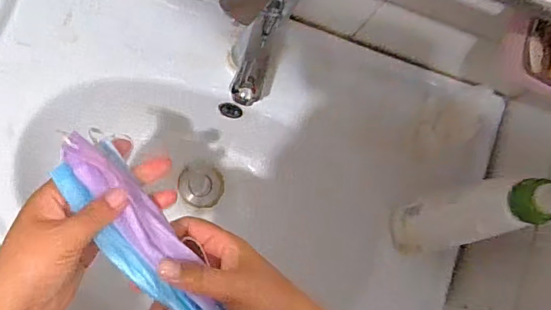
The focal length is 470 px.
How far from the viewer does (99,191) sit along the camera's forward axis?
325 mm

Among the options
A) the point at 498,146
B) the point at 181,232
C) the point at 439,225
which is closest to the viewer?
the point at 181,232

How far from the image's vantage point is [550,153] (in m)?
0.566

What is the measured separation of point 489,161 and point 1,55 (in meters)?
0.599

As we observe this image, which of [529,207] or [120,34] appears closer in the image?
[529,207]

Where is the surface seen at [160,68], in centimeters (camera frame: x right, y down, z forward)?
(-15.1, -11.2, 60.5)

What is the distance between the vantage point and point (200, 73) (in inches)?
24.78

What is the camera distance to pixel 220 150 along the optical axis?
26.74 inches

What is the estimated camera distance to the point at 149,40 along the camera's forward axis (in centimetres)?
59.0

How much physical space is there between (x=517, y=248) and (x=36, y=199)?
0.828 meters

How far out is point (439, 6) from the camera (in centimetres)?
54.7

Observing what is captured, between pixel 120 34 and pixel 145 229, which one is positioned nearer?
pixel 145 229

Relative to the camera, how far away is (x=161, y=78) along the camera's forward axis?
0.610m

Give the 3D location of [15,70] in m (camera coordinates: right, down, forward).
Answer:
(-0.308, -0.103, 0.522)

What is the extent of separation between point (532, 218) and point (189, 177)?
0.406 meters

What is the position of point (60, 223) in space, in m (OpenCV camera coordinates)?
(-0.150, 0.047, 0.303)

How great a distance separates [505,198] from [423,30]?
0.216 metres

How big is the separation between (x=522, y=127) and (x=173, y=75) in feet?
1.342

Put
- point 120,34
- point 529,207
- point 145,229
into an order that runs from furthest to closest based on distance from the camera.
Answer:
point 120,34 > point 529,207 > point 145,229

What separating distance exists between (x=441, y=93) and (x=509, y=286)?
1.535ft

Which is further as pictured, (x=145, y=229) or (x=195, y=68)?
(x=195, y=68)

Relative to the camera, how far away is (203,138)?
0.668 meters

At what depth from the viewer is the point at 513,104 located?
0.620 m
